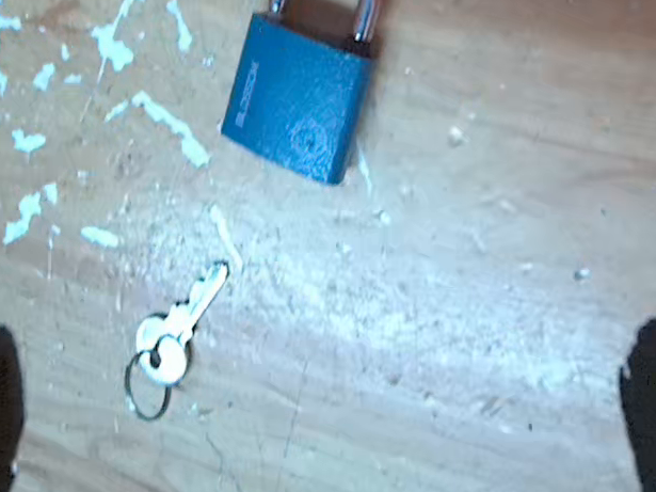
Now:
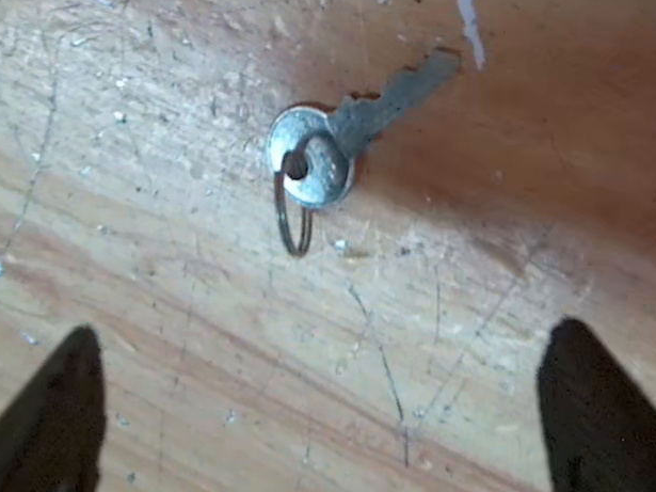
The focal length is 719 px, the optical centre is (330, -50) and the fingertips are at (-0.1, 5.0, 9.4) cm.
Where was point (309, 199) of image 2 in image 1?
[169, 379]
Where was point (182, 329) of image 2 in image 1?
[121, 487]
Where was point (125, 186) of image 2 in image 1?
[72, 393]
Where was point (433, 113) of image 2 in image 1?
[224, 305]
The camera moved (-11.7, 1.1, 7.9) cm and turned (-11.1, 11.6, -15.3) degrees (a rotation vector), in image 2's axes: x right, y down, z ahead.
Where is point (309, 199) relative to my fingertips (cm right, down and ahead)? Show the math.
Match in image 1: (169, 379)
Lens distortion: small
Corrected for the turn = (169, 379) rotated by (11.1, -11.6, 15.3) degrees = (-63, 160)
Shift in x = -63 - 309 = -372 px
Pixels from centre = -63 - 330 = -393 px
Depth = (focal length * move right - pixels from centre * move ahead) / shift = (719 * (-11.7) - (-393) * 7.9) / (-372) = (-8412.3 - (-3104.7)) / (-372) = -5307.6 / (-372) = 14.3 cm
Right of the camera ~ -0.4 cm
Down from the camera ~ 4.6 cm
Offset = (right, down, depth) - fingertips = (-0.4, 4.6, 14.3) - (-0.1, 5.0, 9.4) = (-0.3, -0.4, 4.9) cm
Between the fingers? no
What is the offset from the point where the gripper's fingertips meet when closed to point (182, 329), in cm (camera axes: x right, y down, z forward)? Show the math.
Match in image 1: (121, 487)
Lens distortion: small
Corrected for the turn = (121, 487) rotated by (11.1, -11.6, 15.3) degrees = (-133, 247)
Shift in x = -133 - 182 = -315 px
Pixels from centre = -133 - 330 = -463 px
Depth = (focal length * move right - pixels from centre * move ahead) / shift = (719 * (-11.7) - (-463) * 7.9) / (-315) = (-8412.3 - (-3657.7)) / (-315) = -4754.6 / (-315) = 15.1 cm
Right of the camera ~ -3.1 cm
Down from the camera ~ 7.5 cm
Offset = (right, down, depth) - fingertips = (-3.1, 7.5, 15.1) - (-0.1, 5.0, 9.4) = (-3.0, 2.5, 5.7) cm
Between the fingers? no
